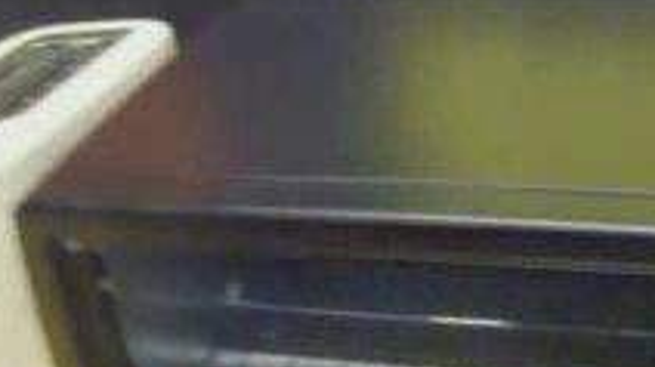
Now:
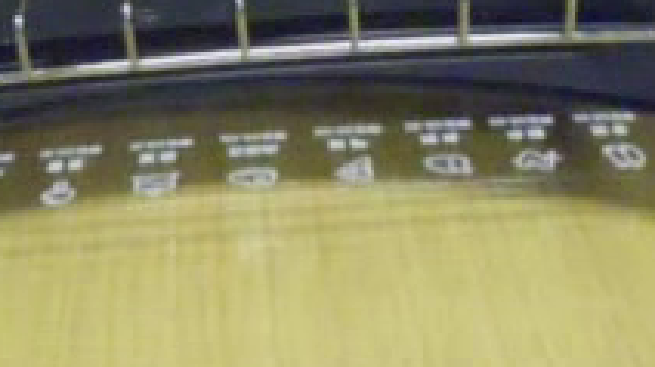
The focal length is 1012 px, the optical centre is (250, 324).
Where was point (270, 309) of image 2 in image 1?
out of view
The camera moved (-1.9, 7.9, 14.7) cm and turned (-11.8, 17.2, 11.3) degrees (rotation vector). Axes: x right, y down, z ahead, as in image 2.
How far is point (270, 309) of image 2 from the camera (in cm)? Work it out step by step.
Same point in image 1: out of view, so can't triangulate
Depth ≈ 20.0 cm
